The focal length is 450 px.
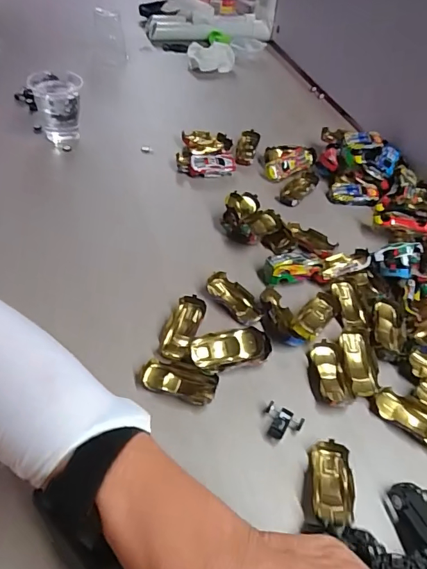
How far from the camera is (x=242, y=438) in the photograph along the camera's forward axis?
357 mm

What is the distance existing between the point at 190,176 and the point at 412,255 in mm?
285

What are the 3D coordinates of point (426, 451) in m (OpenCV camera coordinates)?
(0.173, 0.136, 0.365)

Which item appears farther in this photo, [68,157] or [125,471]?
[68,157]

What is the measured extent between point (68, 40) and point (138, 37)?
14.3 centimetres

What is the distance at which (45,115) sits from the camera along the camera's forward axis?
0.610 m

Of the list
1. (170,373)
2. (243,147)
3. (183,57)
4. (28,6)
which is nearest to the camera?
(170,373)

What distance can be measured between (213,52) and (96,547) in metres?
0.791

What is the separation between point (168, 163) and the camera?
0.605 m

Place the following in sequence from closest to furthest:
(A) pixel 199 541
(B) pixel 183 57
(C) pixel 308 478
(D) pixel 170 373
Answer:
1. (A) pixel 199 541
2. (C) pixel 308 478
3. (D) pixel 170 373
4. (B) pixel 183 57

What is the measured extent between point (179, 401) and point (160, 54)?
72.0cm

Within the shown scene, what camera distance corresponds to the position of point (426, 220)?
503mm

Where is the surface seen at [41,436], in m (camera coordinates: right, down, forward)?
(-0.089, 0.079, 0.234)

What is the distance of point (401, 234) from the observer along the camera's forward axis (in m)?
0.519

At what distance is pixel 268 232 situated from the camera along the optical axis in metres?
0.516

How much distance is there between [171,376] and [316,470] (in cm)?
13.8

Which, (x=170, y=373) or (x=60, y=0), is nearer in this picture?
(x=170, y=373)

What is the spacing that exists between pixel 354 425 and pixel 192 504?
0.198m

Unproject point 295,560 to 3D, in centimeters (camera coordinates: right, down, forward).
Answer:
(3.9, 13.1, 21.2)

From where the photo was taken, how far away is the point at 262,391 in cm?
38.3

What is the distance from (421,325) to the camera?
1.431ft

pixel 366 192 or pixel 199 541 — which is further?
pixel 366 192

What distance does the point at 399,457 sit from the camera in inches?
14.21
